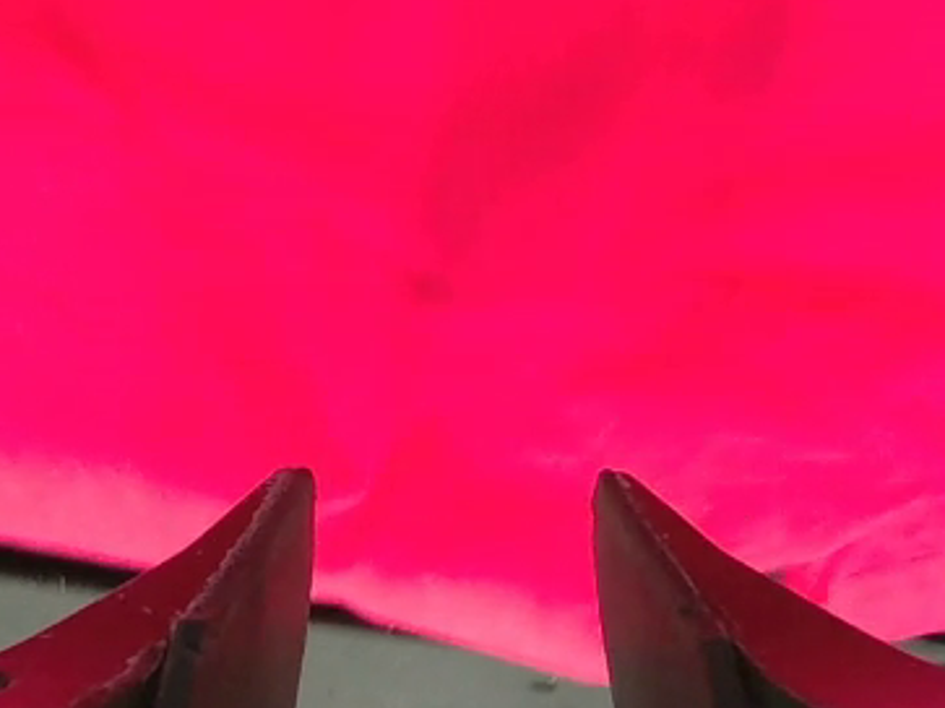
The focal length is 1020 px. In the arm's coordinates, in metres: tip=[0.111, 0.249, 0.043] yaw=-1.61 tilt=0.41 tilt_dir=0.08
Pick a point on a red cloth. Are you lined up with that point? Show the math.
Red cloth: pixel (144, 118)
Where the gripper would land: (463, 395)
Gap right in the image ≈ -0.047 m
Gap up in the image ≈ 0.050 m
Image right, in the arm's axes = (cos(yaw), sin(yaw)) = (cos(-1.61), sin(-1.61)) = (-0.039, -0.999)
Image up, in the arm's axes = (-sin(yaw), cos(yaw)) = (0.999, -0.039)
Move = gap right · image right + gap up · image up = -0.047 · (-0.039, -0.999) + 0.050 · (0.999, -0.039) = (0.052, 0.045) m
Target = tip + move = (0.111, 0.249) + (0.052, 0.045) = (0.163, 0.294) m
Length of the move = √(0.052² + 0.045²) = 0.069 m
Lined up (within 0.02 m)? 0.069 ≥ 0.02, so no
